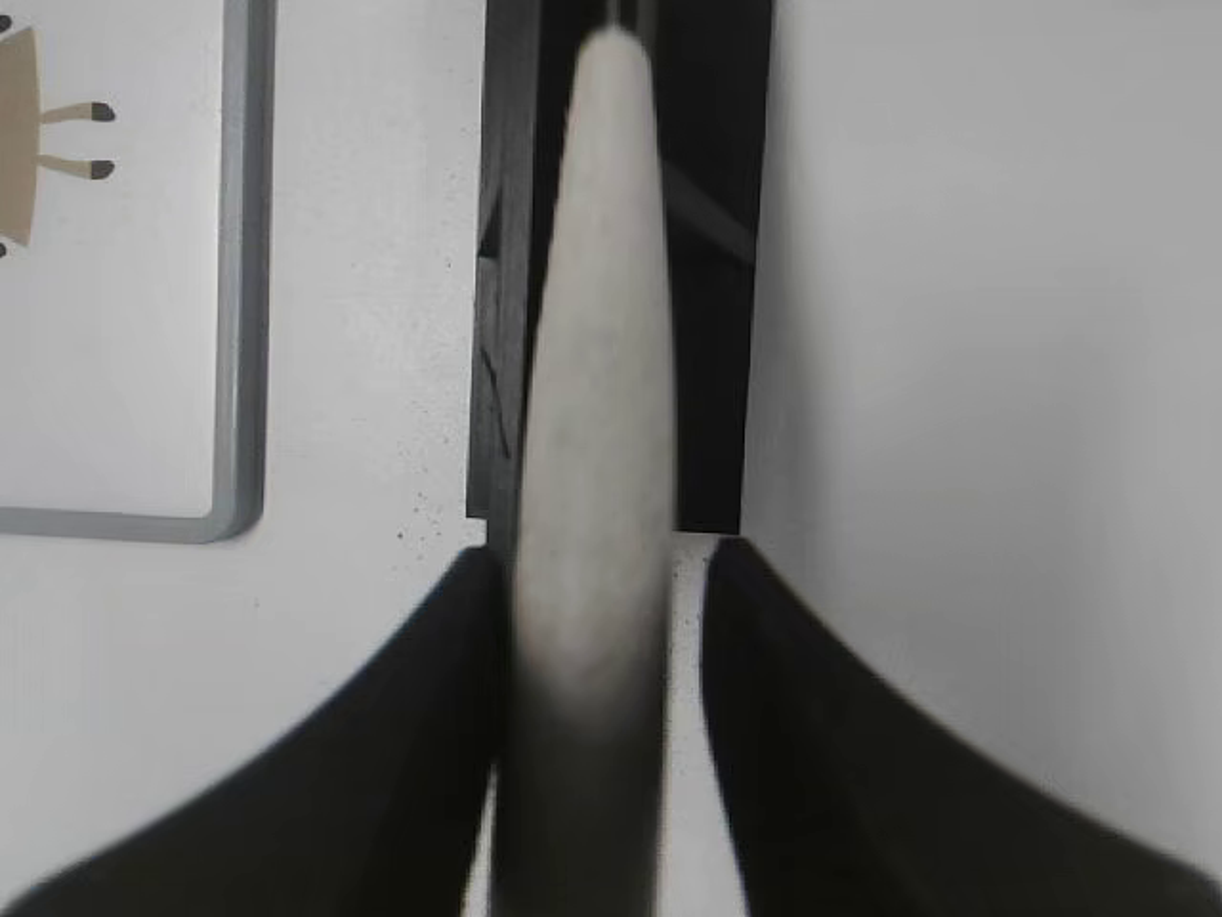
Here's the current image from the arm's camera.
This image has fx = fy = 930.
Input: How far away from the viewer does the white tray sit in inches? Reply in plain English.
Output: The depth of the white tray is 10.6 inches.
